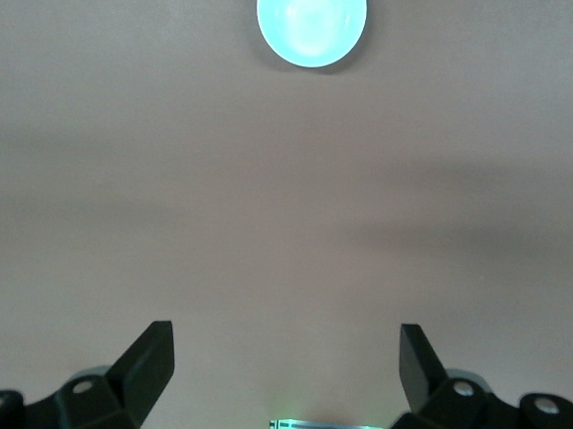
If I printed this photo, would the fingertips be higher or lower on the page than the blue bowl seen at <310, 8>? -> lower
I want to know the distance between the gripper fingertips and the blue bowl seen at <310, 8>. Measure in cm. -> 40.2 centimetres
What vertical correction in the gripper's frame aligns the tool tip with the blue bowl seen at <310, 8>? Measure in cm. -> up 24.2 centimetres
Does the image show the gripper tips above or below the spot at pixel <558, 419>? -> above
